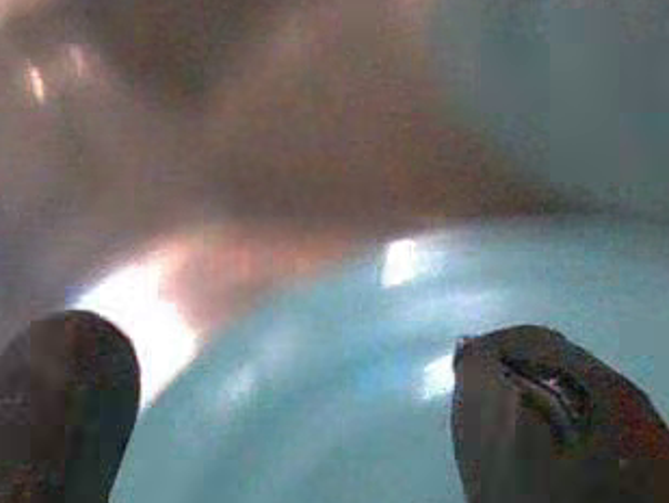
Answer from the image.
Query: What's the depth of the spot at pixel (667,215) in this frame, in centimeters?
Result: 25.8 cm.
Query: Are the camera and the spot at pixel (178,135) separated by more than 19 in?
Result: No.
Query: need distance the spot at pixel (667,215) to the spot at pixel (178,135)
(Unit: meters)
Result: 0.173 m.
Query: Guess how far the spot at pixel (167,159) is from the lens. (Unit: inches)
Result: 13.5 in.
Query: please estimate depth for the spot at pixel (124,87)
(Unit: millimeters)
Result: 321 mm.
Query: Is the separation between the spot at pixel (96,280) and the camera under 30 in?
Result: Yes.
